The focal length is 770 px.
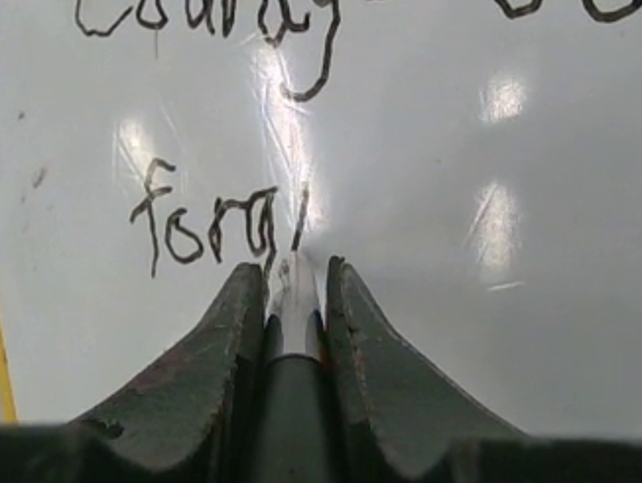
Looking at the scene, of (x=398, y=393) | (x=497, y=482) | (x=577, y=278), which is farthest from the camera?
(x=577, y=278)

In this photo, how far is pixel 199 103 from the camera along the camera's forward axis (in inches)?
9.34

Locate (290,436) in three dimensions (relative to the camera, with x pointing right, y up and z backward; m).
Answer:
(-0.004, -0.023, -0.092)

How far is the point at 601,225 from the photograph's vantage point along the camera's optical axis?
18.8 centimetres

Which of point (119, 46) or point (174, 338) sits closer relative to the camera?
point (119, 46)

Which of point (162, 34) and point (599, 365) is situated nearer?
point (599, 365)

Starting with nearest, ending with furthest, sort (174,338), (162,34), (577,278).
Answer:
(577,278) → (162,34) → (174,338)

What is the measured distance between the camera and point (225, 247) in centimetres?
24.7

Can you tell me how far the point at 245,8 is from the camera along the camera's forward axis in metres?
0.220

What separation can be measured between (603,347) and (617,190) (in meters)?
0.040

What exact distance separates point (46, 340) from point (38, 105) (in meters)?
0.091

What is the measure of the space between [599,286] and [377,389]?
119 mm

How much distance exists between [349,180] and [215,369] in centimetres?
12.8

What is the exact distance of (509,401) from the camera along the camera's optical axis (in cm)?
21.2

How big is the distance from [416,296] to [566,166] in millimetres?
56

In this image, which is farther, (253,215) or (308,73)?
(253,215)

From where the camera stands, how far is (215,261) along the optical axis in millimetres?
251

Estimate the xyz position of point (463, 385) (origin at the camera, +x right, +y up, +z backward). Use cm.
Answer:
(3.9, -3.9, -21.8)

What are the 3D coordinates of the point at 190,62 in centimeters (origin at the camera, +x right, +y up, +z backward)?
(-4.0, 5.5, -23.5)

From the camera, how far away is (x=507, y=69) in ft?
0.620

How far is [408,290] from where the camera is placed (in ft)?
0.717

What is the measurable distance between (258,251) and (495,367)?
79 millimetres

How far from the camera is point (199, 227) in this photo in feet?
0.821
